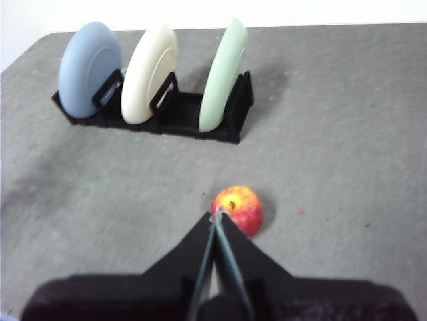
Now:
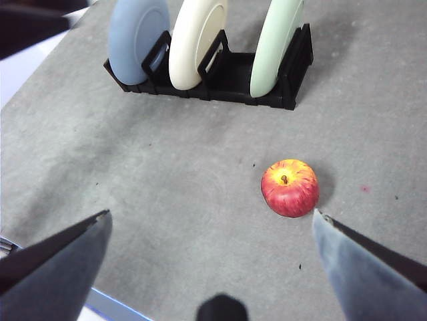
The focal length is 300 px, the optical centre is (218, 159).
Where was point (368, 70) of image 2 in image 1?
[299, 112]
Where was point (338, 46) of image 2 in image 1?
[274, 91]
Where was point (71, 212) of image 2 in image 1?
[7, 248]
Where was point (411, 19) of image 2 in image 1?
[332, 72]
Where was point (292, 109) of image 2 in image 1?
[237, 143]
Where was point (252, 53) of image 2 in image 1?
[199, 94]
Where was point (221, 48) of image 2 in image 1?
[171, 87]
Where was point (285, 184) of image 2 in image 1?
[232, 209]
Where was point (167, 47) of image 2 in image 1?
[119, 84]
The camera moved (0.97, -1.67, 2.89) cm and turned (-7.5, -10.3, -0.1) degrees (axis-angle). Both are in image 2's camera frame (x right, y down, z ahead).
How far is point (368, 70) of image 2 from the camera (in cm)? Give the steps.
Same point in image 1: (299, 112)
Lens distortion: small
Corrected for the turn = (299, 112) rotated by (7.5, 10.3, 0.1) degrees = (364, 66)
Parallax in x = 364 − 368 = -4 px, too small to triangulate
Depth ≈ 49.6 cm
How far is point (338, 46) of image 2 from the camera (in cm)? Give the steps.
Same point in image 1: (274, 91)
Lens distortion: small
Corrected for the turn = (274, 91) rotated by (7.5, 10.3, 0.1) degrees = (336, 43)
Parallax in y = 43 − 46 = -3 px, too small to triangulate
Depth ≈ 54.6 cm
